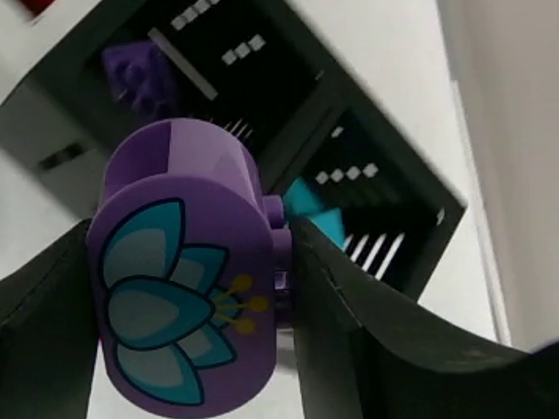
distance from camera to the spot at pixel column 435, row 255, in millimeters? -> 301
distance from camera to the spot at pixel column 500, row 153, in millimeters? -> 525
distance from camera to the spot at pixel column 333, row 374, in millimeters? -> 93
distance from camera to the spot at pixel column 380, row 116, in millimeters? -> 289
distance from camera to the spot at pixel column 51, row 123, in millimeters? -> 230
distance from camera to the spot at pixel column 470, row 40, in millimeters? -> 525
